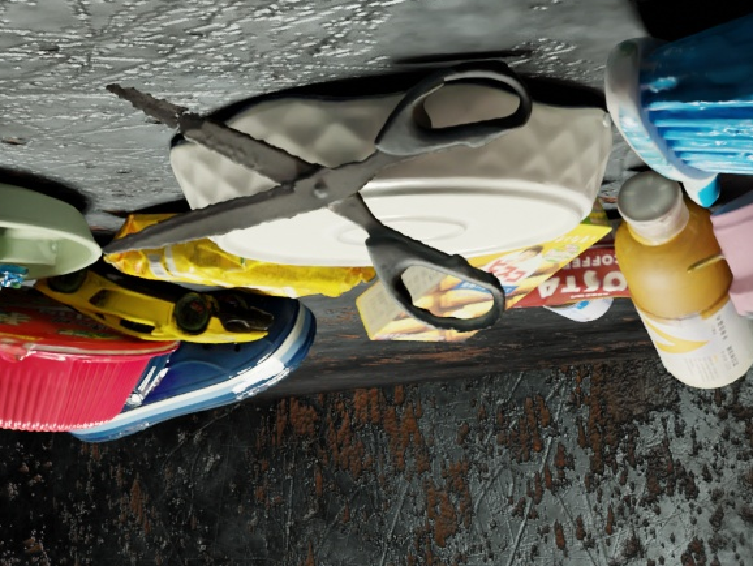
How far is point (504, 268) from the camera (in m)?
0.706
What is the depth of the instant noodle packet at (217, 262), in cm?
69.7
